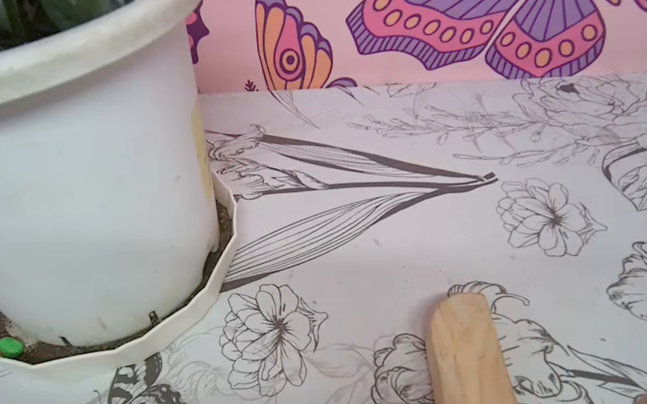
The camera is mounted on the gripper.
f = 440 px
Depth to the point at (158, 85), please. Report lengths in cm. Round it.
about 17 cm
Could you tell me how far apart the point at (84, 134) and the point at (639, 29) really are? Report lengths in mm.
about 450 mm
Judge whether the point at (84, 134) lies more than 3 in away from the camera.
yes
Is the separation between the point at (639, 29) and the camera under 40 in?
yes
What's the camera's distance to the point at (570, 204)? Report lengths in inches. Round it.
about 11 in
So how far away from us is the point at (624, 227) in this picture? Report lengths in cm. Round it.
about 27 cm
